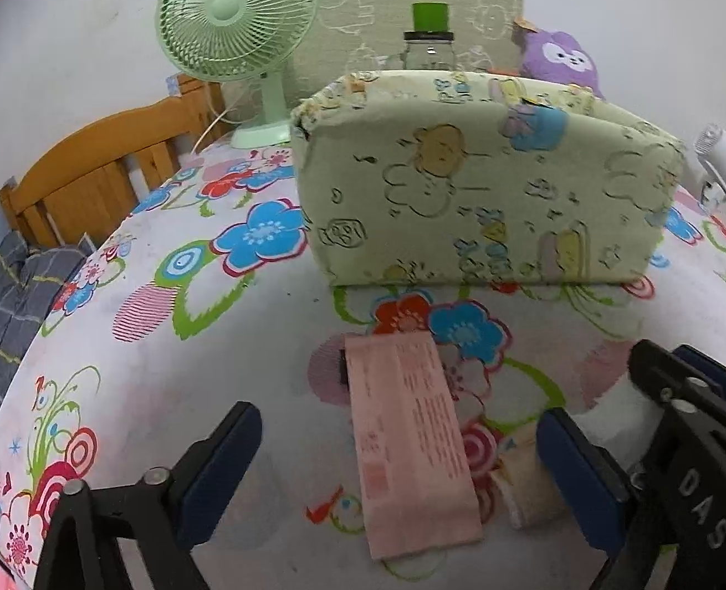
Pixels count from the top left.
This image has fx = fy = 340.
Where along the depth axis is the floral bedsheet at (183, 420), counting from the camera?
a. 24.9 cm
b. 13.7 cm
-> b. 13.7 cm
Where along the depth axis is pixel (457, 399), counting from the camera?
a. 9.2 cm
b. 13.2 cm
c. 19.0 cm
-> b. 13.2 cm
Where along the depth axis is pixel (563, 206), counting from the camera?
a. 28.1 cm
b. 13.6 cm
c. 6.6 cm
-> b. 13.6 cm
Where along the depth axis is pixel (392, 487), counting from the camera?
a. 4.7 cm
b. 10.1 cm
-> b. 10.1 cm
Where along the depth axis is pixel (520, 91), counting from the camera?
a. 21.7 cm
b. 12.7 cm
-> a. 21.7 cm
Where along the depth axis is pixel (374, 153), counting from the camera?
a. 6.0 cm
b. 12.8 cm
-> b. 12.8 cm
